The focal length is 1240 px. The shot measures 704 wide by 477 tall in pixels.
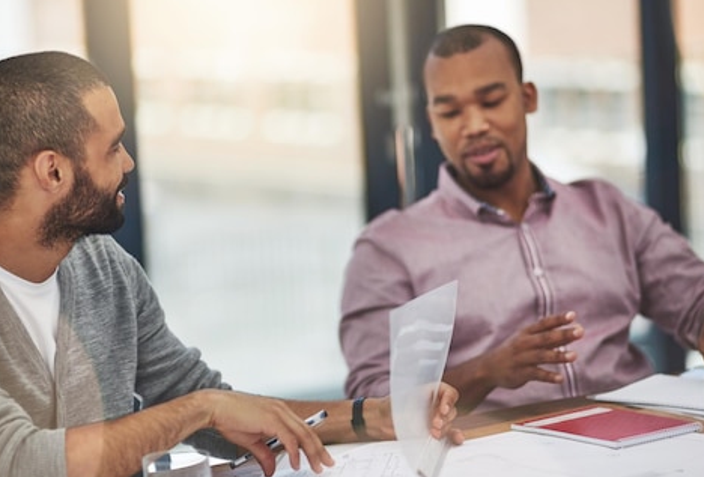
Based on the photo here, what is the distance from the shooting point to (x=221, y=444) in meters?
1.95

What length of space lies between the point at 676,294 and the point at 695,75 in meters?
2.31

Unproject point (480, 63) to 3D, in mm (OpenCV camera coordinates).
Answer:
(279, -378, 2701)

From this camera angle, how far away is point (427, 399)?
1.74 meters

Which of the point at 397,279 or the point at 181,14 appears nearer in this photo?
the point at 397,279

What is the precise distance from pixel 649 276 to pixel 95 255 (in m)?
1.28

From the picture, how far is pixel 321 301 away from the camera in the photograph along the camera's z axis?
469cm

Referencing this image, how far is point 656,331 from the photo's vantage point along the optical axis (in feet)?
15.5

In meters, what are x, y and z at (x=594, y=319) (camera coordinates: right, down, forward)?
(0.51, 0.17, 2.60)

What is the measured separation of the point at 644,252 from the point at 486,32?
59 centimetres

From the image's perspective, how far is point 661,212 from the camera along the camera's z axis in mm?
4664

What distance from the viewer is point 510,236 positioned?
2.63 meters

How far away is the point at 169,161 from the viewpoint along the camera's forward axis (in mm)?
4042

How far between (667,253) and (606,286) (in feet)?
0.58

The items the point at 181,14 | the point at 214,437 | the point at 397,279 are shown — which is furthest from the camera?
the point at 181,14

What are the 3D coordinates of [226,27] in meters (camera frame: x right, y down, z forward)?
(-0.43, -0.72, 4.25)

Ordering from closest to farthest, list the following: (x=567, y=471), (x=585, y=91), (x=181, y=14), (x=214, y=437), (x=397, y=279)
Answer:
(x=567, y=471) → (x=214, y=437) → (x=397, y=279) → (x=181, y=14) → (x=585, y=91)

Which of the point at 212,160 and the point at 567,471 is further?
the point at 212,160

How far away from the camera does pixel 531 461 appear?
65.4 inches

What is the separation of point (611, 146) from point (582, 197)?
2301 millimetres

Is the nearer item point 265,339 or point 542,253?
point 542,253

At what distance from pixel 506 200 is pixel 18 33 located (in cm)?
181

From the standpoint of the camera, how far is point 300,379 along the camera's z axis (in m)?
4.52
